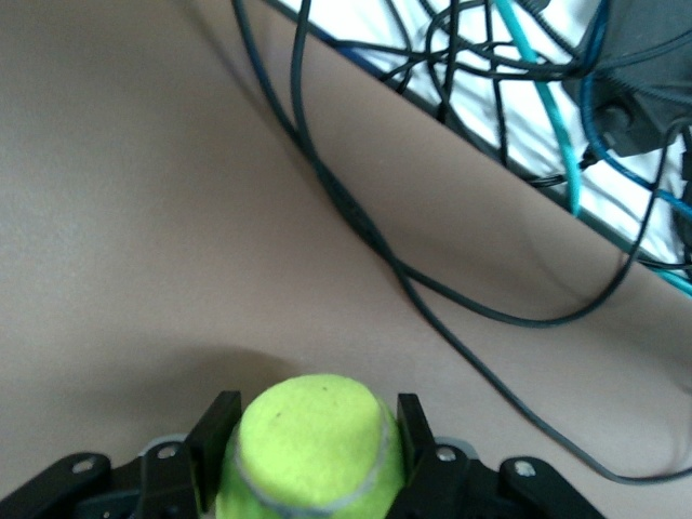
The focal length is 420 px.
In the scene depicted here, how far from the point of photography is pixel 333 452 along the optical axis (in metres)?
0.119

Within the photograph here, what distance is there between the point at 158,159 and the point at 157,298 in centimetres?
5.5

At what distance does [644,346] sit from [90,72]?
1.187 feet

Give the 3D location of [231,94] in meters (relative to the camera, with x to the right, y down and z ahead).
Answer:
(-0.050, -0.071, 0.178)

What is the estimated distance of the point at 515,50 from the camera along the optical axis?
25.4 cm

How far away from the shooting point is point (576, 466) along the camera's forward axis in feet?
0.838

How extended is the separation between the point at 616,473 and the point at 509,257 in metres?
0.166

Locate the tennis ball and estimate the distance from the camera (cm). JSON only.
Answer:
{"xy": [315, 447], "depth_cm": 12.0}

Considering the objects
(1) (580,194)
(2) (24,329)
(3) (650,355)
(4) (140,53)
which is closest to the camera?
(2) (24,329)

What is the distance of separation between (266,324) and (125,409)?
59 mm

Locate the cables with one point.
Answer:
(441,289)

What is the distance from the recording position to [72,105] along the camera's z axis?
15.3cm

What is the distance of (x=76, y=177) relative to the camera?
0.151 metres

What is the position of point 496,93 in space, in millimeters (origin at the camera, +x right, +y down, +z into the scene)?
(90, -101, 252)

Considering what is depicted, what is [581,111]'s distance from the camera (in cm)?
27.3

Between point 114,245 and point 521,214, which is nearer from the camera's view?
point 114,245

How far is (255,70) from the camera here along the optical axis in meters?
0.182

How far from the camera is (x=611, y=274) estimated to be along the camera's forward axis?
28.1 cm
